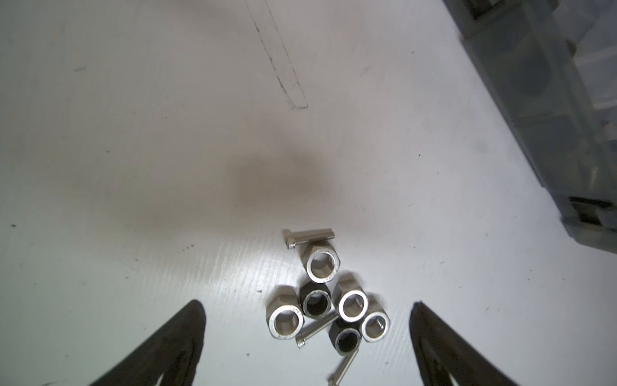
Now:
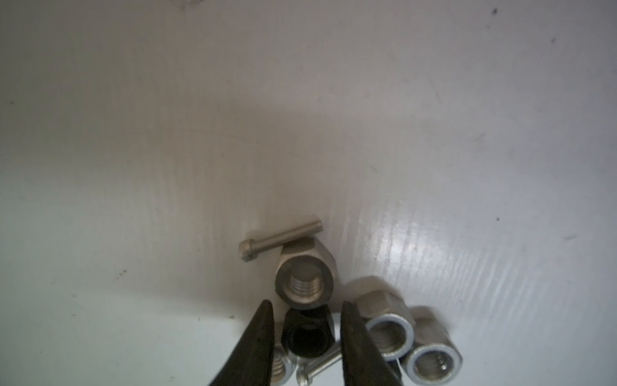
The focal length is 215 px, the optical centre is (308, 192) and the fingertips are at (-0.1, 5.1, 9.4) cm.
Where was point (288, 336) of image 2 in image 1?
[304, 300]
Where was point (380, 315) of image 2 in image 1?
[352, 290]
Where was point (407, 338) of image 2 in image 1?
[366, 307]
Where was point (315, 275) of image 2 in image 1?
[325, 264]
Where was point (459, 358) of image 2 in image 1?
[389, 322]
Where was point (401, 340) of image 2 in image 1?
[361, 308]
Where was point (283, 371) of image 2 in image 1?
[296, 325]
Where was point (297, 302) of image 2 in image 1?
[314, 279]
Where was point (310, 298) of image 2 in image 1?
[321, 278]
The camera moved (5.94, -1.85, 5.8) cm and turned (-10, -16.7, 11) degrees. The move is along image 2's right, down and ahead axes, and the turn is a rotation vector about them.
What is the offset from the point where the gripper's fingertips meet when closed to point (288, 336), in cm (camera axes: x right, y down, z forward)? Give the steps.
In image 1: (304, 300)
Lens distortion: small
Corrected for the turn = (304, 300) rotated by (10, 16.7, -11) degrees = (383, 253)
Disparity in x = 383 - 288 = 95 px
Pixels from centre = 383 - 308 = 75 px
Depth = (focal length · move right - pixels from centre · move ahead) / disparity = (215 · 5.94 - 75 · 5.8) / 95 = (1277.1 - 435) / 95 = 842.1 / 95 = 8.9 cm
Right of the camera ≈ -0.8 cm
Down from the camera ≈ 5.6 cm
From the fingertips = (right, down, depth) - fingertips = (-0.8, 5.6, 8.9) - (-0.1, 5.1, 9.4) = (-0.7, 0.5, -0.5) cm
Would the fingertips close on that exact spot? yes
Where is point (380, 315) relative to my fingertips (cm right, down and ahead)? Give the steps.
In image 1: (352, 290)
Lens distortion: small
Corrected for the turn = (352, 290) rotated by (10, 16.7, -11) degrees = (434, 240)
Disparity in y = 240 - 315 = -75 px
Pixels from centre = 240 - 192 = 48 px
Depth = (focal length · move down - pixels from centre · move ahead) / disparity = (215 · (-1.85) - 48 · 5.8) / (-75) = (-397.75 - 278.4) / (-75) = -676.15 / (-75) = 9.0 cm
Right of the camera ≈ 3.0 cm
Down from the camera ≈ 4.8 cm
From the fingertips = (right, down, depth) - fingertips = (3.0, 4.8, 9.0) - (-0.1, 5.1, 9.4) = (3.1, -0.3, -0.4) cm
Would the fingertips close on that exact spot? maybe
